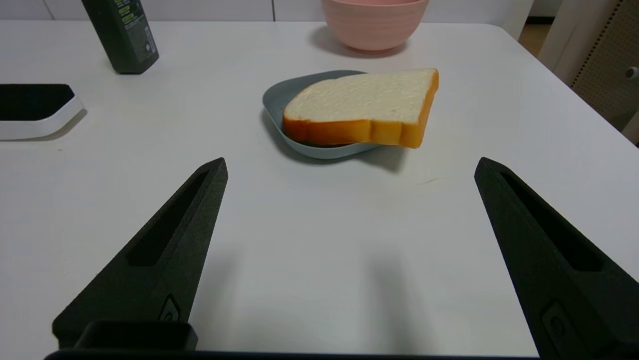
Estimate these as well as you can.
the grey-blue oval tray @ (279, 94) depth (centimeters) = 33.4
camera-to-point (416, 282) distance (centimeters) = 20.3
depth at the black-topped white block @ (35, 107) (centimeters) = 30.7
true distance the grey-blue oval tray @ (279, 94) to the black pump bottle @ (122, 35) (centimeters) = 21.6
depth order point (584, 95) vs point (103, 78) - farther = point (584, 95)
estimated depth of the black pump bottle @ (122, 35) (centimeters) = 38.1
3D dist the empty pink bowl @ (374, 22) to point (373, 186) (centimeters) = 24.9
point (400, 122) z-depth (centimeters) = 23.7
